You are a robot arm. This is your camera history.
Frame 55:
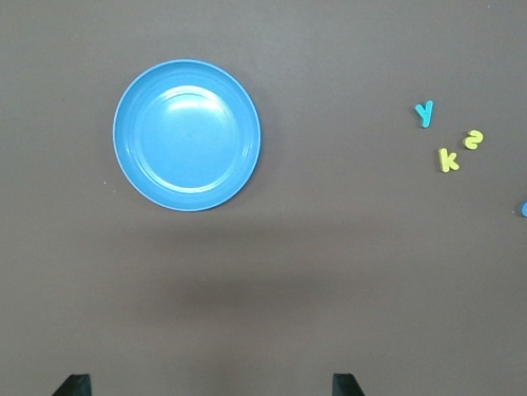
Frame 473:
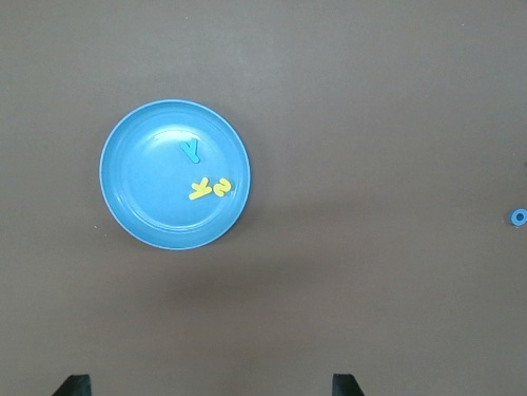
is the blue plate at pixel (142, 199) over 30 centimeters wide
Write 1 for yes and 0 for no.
0

